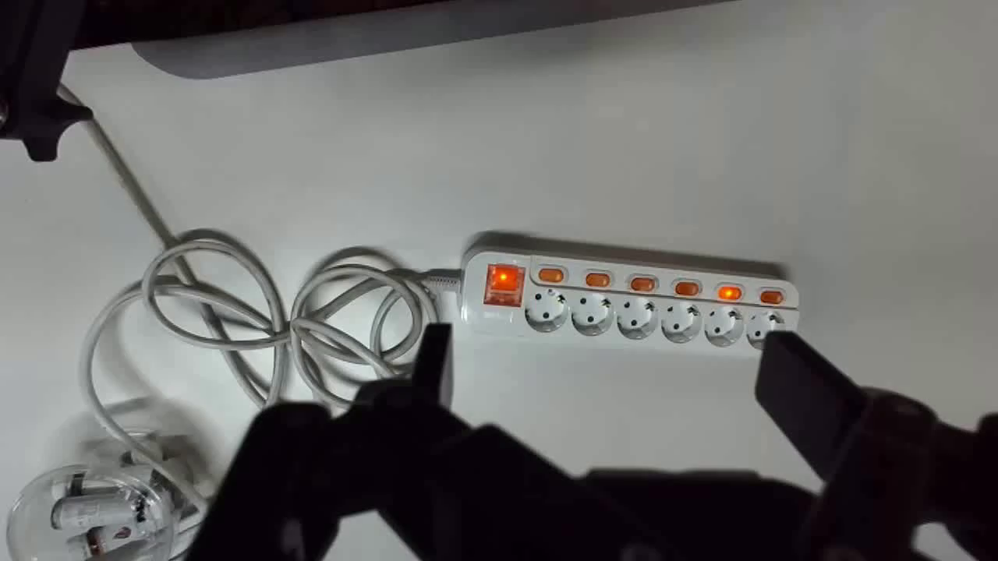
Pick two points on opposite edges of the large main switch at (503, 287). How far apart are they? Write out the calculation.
Physical span ~ 3.6 cm
Opposite edges: (502, 305), (506, 264)
Span in the image = sqrt((506 - 502)**2 + (305 - 264)**2) = 41 px
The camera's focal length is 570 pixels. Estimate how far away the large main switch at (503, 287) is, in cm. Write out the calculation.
Depth = focal length * physical span / span in the image = 570 * 3.6 / 41 = 50.0 cm
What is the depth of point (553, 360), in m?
0.551
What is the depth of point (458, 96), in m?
0.484
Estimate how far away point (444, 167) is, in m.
0.497
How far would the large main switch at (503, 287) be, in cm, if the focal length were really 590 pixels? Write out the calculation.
Depth = focal length * physical span / span in the image = 590 * 3.6 / 41 = 51.8 cm
